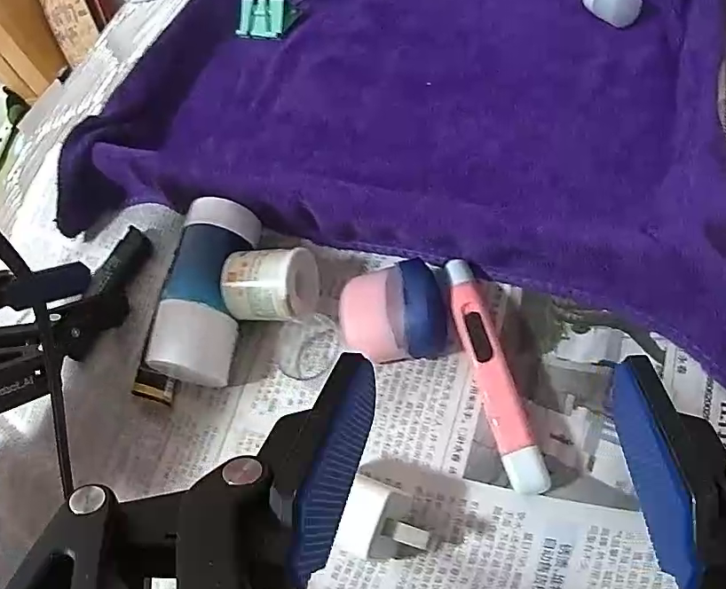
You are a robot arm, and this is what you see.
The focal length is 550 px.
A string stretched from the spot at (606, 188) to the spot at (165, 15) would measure 417 millimetres.
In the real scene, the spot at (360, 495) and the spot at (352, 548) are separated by 19 millimetres, point to point.
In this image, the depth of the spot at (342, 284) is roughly 229 millimetres.
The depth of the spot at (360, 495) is 163 millimetres.
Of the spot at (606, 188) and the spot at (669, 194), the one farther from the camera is the spot at (606, 188).
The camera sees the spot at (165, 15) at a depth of 425 millimetres.
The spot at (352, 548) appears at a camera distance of 162 millimetres.
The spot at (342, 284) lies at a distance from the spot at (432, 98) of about 101 millimetres.
